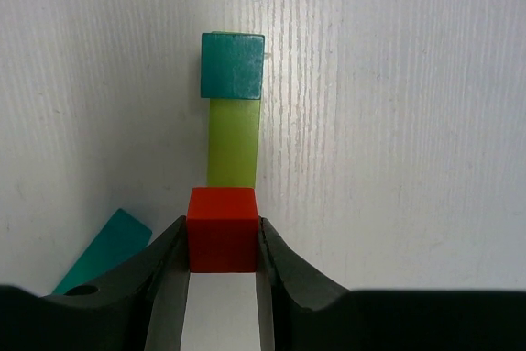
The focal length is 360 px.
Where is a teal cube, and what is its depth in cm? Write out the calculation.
Position in the image: (232, 58)
Edge pixels: (230, 98), (233, 33)
Size in the image = sqrt((233 - 230)^2 + (98 - 33)^2) = 65 px
Physical size ≈ 2.5 cm
Depth = focal length * physical size / size in the image = 360 * 2.5 / 65 = 13.8 cm
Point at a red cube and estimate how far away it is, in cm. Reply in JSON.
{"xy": [222, 217], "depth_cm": 12.7}
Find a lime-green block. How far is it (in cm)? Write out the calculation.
Position in the image: (234, 119)
Edge pixels: (209, 142), (258, 144)
Size in the image = sqrt((258 - 209)^2 + (144 - 142)^2) = 49 px
Physical size ≈ 2.4 cm
Depth = focal length * physical size / size in the image = 360 * 2.4 / 49 = 17.6 cm
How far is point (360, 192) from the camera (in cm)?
21.1
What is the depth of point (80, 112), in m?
0.19
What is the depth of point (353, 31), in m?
0.19
